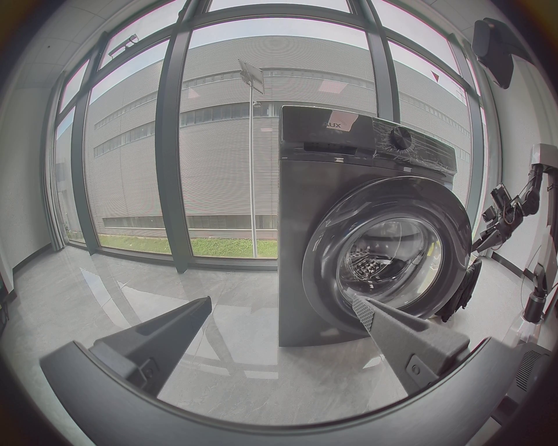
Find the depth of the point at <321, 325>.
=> I'd say 46.6 cm.
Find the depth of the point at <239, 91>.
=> I'd say 76.4 cm.
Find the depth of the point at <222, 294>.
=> I'd say 83.6 cm.
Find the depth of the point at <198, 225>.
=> I'd say 105.2 cm.
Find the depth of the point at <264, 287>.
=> I'd say 91.4 cm.
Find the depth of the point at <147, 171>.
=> I'd say 91.6 cm.
